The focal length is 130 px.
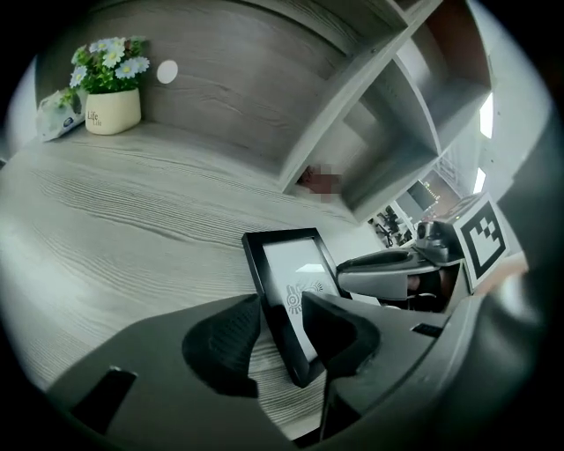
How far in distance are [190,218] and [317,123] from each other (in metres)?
0.225

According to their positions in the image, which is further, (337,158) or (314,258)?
(337,158)

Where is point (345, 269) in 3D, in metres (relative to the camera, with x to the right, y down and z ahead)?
(0.077, 0.053, 0.147)

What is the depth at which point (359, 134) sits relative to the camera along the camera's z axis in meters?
0.266

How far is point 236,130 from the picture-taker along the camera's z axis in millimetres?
242

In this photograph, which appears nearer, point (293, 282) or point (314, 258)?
point (293, 282)

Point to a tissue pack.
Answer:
[55,109]

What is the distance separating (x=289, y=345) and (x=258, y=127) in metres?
0.361

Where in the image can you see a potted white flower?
[111,102]

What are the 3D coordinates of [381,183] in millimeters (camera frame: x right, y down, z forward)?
(274, -116, 308)

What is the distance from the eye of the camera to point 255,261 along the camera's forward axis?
0.405 feet

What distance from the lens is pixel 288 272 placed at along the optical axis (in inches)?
5.28

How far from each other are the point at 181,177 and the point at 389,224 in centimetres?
354.9

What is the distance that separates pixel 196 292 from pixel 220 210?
9.3 cm

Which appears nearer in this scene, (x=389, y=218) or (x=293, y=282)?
(x=293, y=282)

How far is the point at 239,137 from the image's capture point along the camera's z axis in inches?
10.04

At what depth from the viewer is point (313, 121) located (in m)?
0.193

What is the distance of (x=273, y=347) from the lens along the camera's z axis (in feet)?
0.298

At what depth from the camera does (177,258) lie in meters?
0.098
